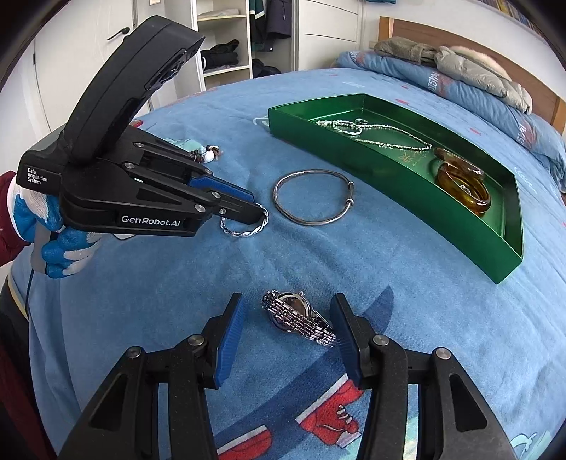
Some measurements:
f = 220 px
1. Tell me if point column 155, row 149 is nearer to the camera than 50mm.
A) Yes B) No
B
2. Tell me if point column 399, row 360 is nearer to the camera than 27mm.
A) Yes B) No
B
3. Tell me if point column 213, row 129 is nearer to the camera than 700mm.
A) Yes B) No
A
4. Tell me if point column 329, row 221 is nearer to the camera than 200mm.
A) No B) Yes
B
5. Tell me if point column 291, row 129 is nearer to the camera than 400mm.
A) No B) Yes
B
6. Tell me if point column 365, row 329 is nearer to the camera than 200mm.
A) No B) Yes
B
